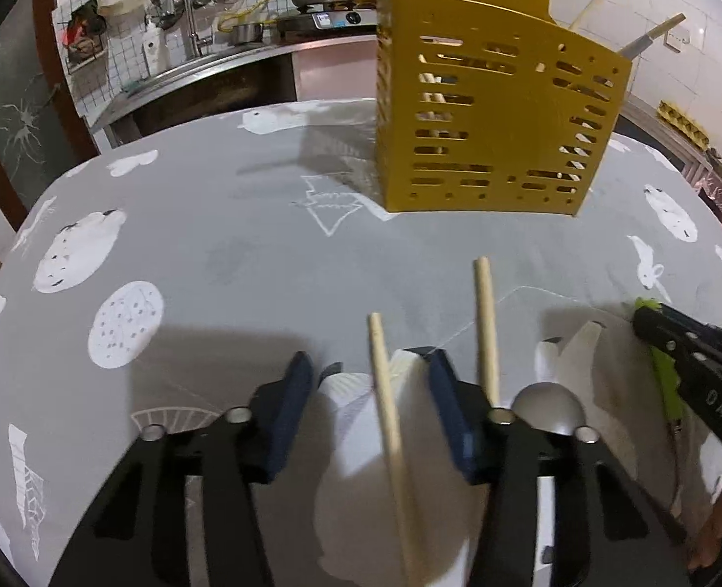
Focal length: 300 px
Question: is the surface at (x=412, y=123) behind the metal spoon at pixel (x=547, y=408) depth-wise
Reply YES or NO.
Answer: YES

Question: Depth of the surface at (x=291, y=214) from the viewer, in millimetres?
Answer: 176 mm

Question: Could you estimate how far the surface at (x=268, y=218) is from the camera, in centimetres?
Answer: 17.4 cm

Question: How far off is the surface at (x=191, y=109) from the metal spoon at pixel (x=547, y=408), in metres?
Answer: 1.010 m

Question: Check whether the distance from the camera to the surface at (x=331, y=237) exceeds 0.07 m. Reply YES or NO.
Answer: YES

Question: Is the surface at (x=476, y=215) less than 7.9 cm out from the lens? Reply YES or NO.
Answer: NO

